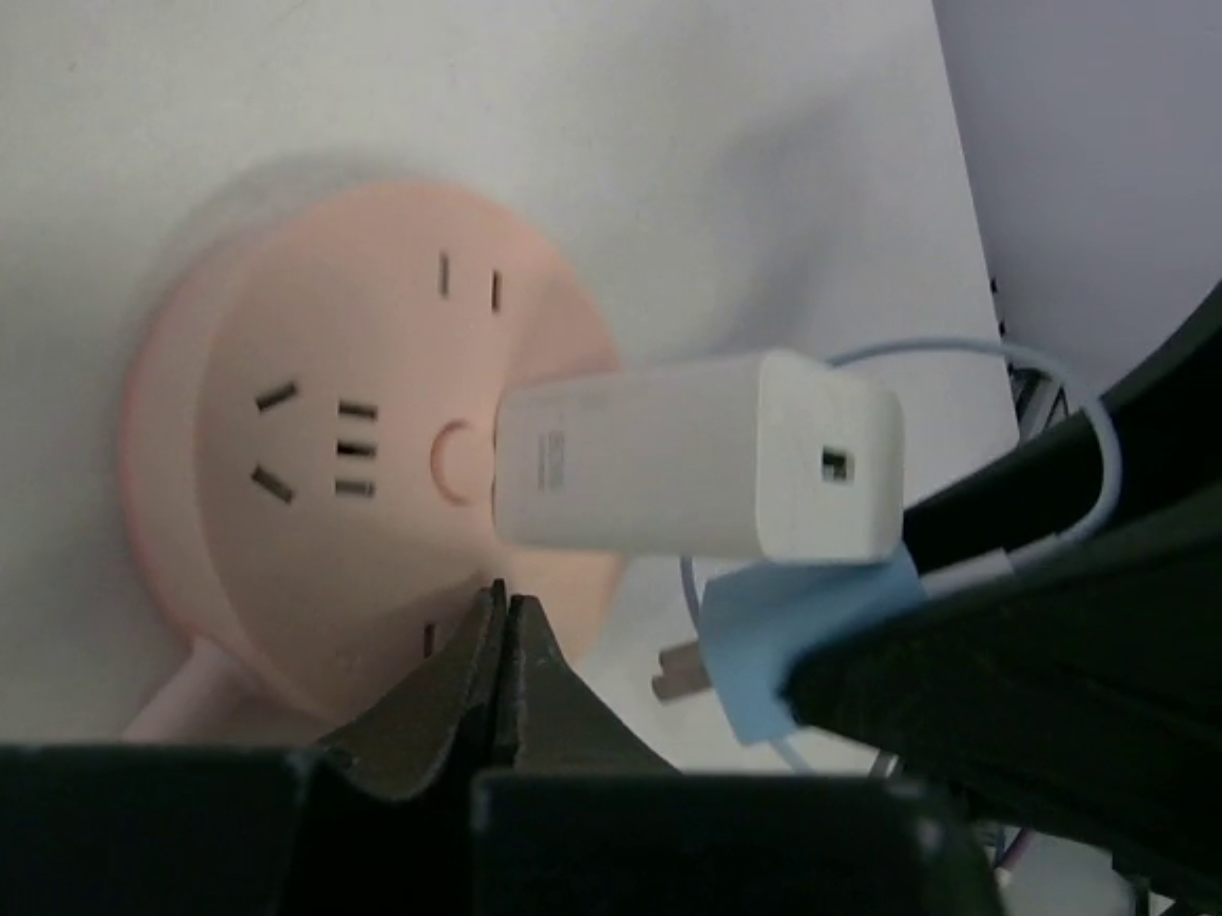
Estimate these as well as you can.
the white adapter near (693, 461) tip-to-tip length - 2.9 inches
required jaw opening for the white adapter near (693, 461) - 1.2 inches
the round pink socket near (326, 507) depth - 5.1 inches
